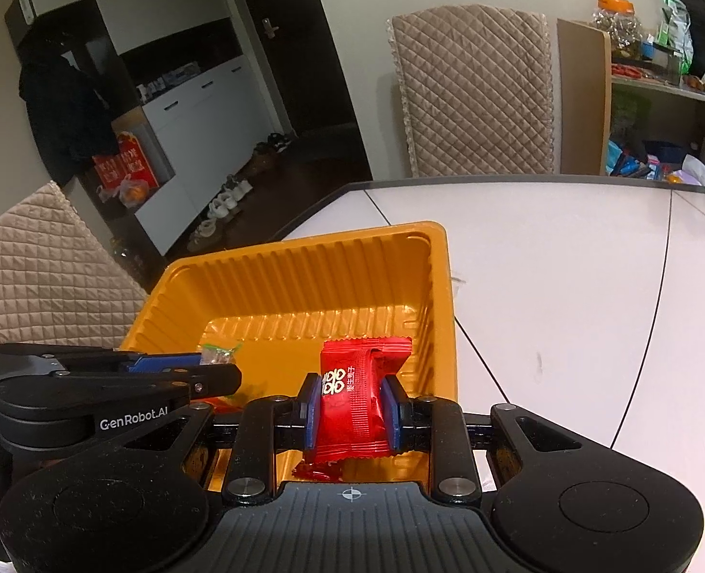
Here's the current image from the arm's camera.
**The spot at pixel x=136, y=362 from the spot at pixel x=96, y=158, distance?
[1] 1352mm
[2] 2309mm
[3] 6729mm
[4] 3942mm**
2

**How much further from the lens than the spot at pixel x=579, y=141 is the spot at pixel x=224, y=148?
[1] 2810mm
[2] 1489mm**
2

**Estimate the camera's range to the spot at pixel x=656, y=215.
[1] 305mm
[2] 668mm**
1

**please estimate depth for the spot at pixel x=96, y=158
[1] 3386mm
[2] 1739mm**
2

